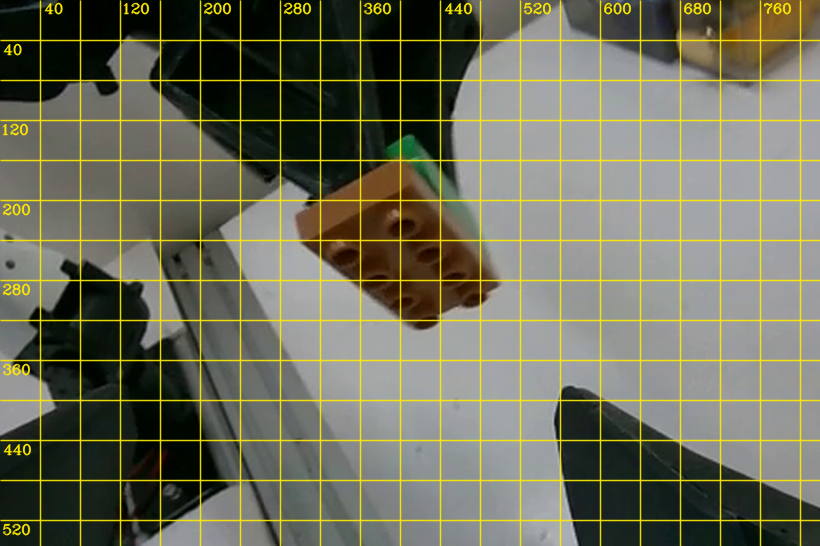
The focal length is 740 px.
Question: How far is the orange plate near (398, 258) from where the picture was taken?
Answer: 193 mm

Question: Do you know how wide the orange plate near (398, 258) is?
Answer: 31 mm

